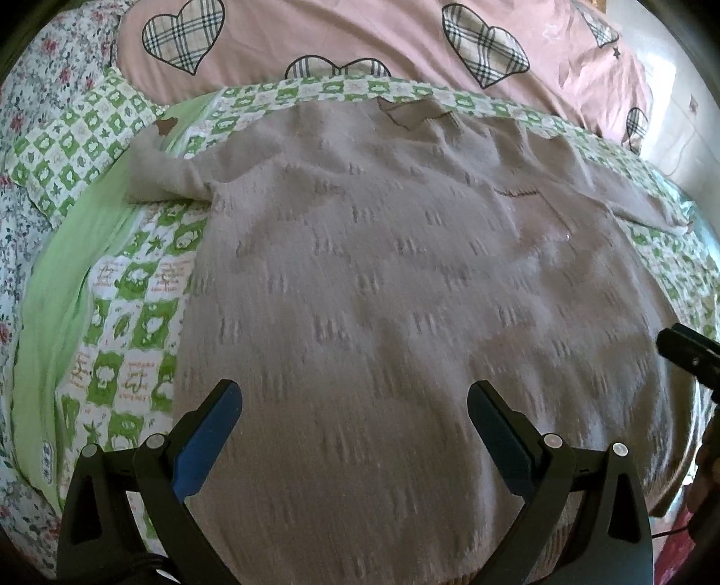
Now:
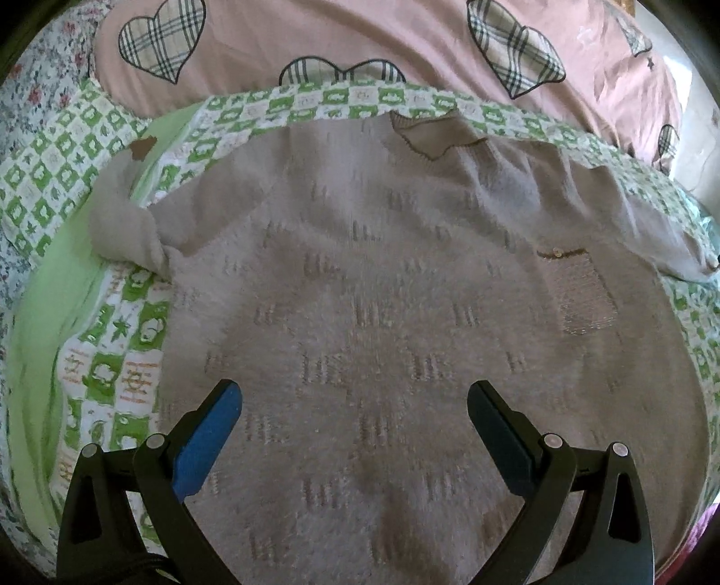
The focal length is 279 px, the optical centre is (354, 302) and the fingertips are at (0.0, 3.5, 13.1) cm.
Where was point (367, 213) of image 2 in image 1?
[359, 158]
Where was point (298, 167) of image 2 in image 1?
[307, 131]
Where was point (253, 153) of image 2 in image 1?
[269, 122]
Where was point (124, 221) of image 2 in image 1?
[167, 162]
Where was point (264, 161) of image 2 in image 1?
[279, 127]
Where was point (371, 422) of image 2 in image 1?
[366, 277]
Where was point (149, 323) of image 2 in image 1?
[184, 235]
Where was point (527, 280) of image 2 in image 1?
[485, 202]
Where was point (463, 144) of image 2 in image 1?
[433, 117]
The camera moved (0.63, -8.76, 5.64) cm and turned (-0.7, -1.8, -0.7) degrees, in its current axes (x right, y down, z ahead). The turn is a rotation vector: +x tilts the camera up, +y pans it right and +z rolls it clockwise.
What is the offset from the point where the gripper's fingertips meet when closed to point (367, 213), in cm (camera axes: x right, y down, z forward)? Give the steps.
Match in image 1: (359, 158)
Lens distortion: too large to triangulate
Depth: about 21.5 cm
Right of the camera: about 1.0 cm
Down from the camera: about -7.1 cm
Offset = (right, down, depth) - fingertips = (1.0, -7.1, 21.5) - (0.0, 3.5, 13.1) = (1.0, -10.6, 8.4) cm
Between the fingers? no
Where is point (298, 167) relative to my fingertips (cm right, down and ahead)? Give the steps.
Match in image 1: (307, 131)
Lens distortion: too large to triangulate
Depth: about 23.1 cm
Right of the camera: about -5.1 cm
Down from the camera: about -12.4 cm
Offset = (right, down, depth) - fingertips = (-5.1, -12.4, 23.1) - (0.0, 3.5, 13.1) = (-5.1, -15.9, 10.0) cm
Between the fingers? no
